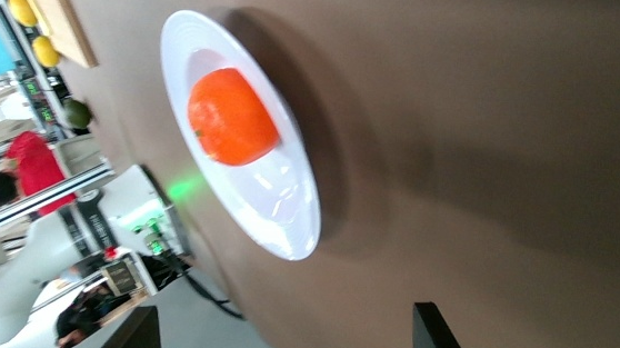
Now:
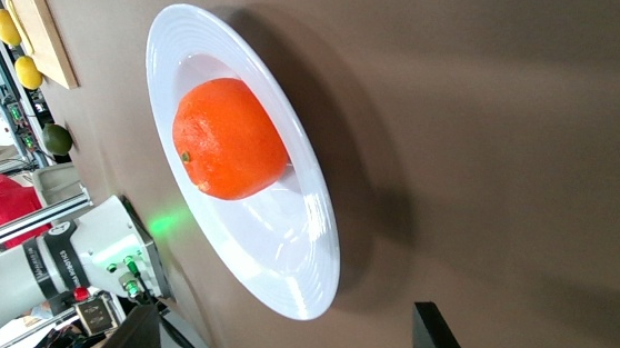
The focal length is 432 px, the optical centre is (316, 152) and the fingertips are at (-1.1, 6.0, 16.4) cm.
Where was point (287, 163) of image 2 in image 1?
[278, 136]
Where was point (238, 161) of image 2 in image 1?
[239, 136]
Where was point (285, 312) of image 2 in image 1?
[282, 256]
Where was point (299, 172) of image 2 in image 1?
[286, 144]
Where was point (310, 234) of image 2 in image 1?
[299, 192]
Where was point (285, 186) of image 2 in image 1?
[280, 152]
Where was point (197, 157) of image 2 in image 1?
[207, 133]
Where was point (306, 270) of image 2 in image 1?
[297, 221]
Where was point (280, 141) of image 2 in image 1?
[271, 120]
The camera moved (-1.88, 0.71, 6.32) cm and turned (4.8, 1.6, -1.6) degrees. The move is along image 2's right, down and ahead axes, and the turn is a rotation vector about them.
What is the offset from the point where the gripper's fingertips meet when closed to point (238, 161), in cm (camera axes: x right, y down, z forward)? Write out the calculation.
In image 1: (239, 136)
Lens distortion: small, but the shift is too small to rely on once the turn is undone
Depth ≈ 24.2 cm
Right of the camera = (x - centre x) × depth / focal length = (238 - 316) × 24.2 / 432 = -4.4 cm
Down from the camera = (y - centre y) × depth / focal length = (161 - 152) × 24.2 / 432 = 0.5 cm
From the fingertips = (right, down, depth) - fingertips = (-4.4, 0.5, 24.2) - (-1.1, 6.0, 16.4) = (-3.3, -5.5, 7.8) cm
Would the fingertips close on that exact spot? no
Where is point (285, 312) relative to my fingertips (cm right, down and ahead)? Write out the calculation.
In image 1: (282, 256)
Lens distortion: small, but the shift is too small to rely on once the turn is undone
Depth ≈ 29.7 cm
Right of the camera = (x - centre x) × depth / focal length = (285 - 316) × 29.7 / 432 = -2.1 cm
Down from the camera = (y - centre y) × depth / focal length = (312 - 152) × 29.7 / 432 = 11.0 cm
From the fingertips = (right, down, depth) - fingertips = (-2.1, 11.0, 29.7) - (-1.1, 6.0, 16.4) = (-1.0, 5.0, 13.3) cm
Would the fingertips close on that exact spot? no
